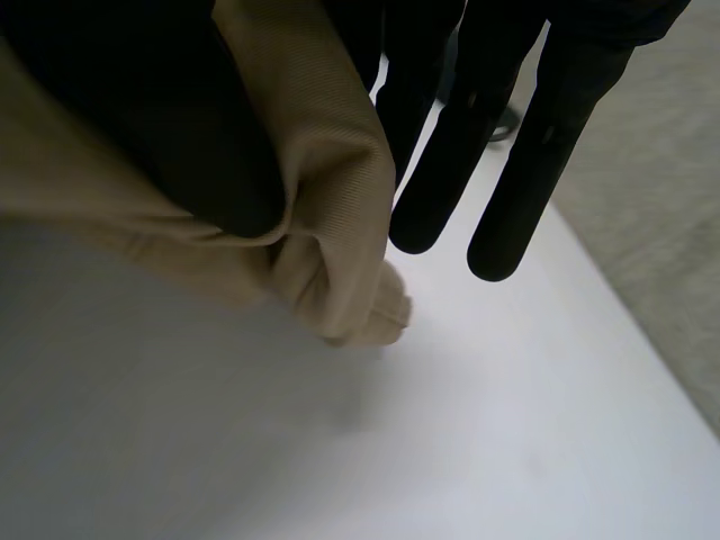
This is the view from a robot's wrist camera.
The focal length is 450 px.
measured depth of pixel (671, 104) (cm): 52.9
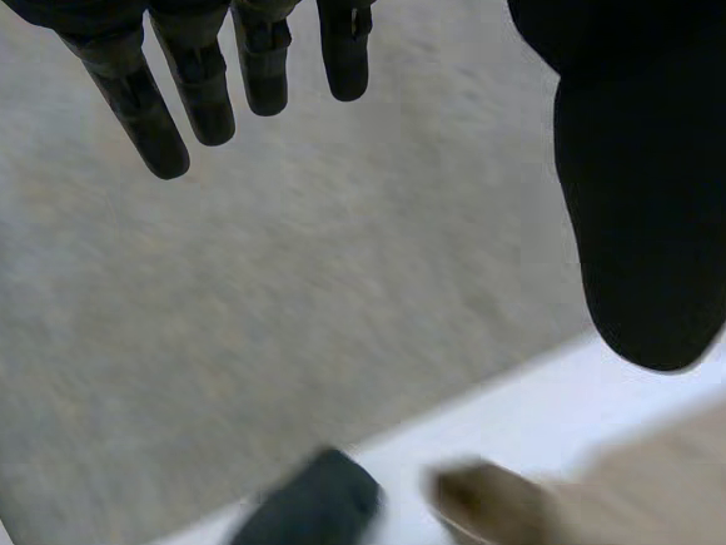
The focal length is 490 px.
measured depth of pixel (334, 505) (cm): 39.5
